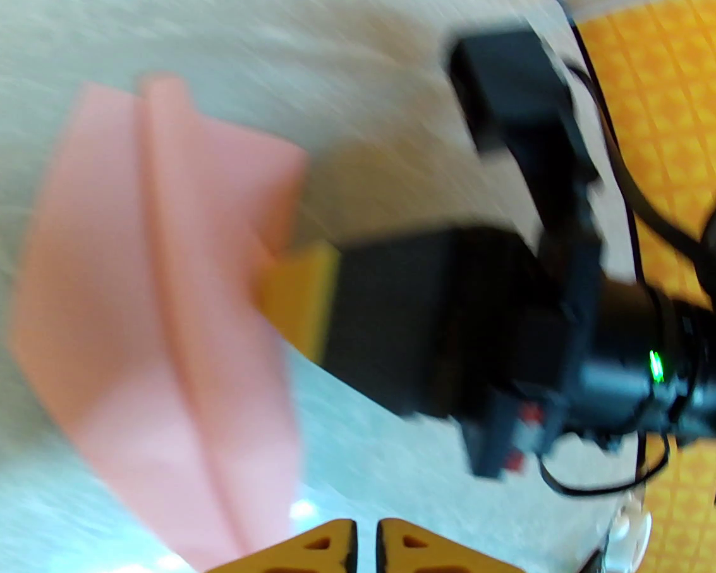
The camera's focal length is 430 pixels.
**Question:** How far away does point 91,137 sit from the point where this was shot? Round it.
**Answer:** Maybe 12 cm.

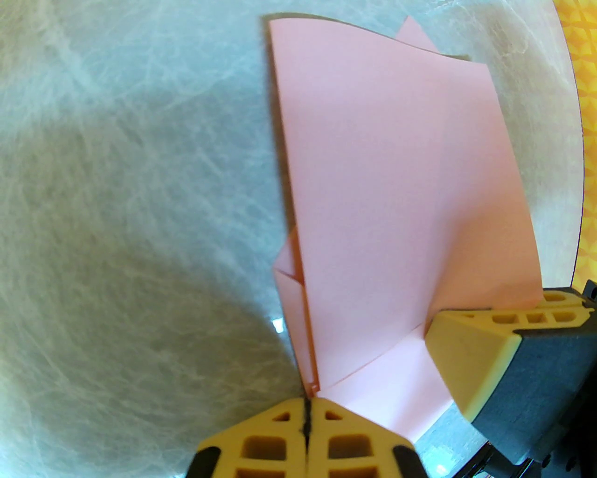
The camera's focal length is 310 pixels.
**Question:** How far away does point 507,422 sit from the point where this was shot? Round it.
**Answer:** Maybe 7 cm.

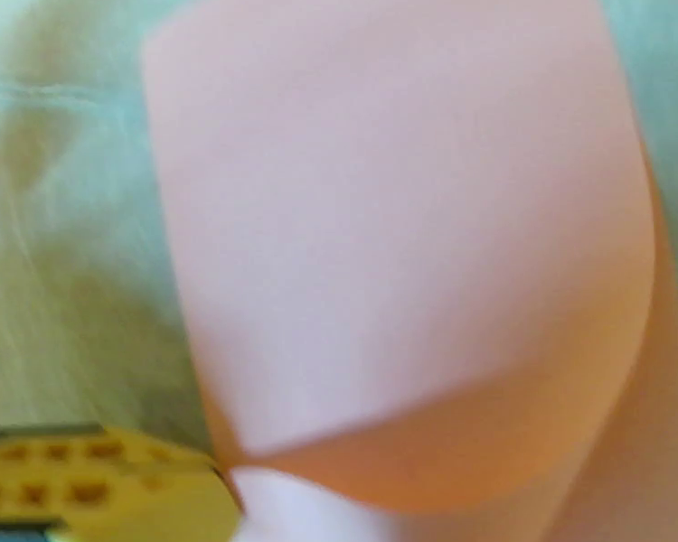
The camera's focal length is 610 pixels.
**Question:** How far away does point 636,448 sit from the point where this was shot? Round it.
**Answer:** Maybe 8 cm.

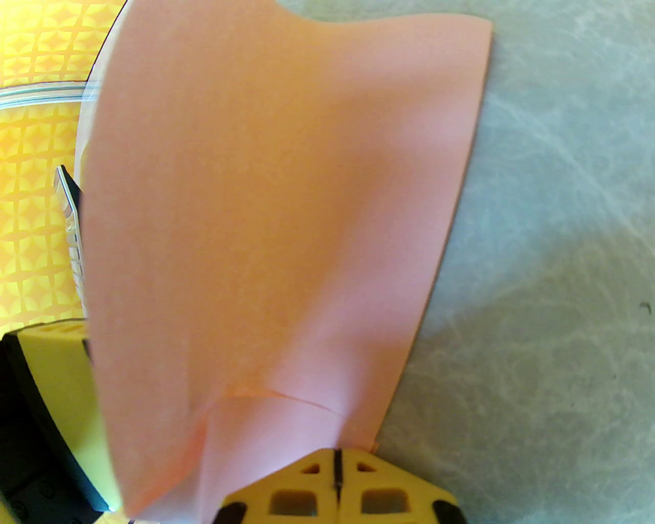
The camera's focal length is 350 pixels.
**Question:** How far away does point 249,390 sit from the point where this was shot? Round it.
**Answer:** Maybe 9 cm.

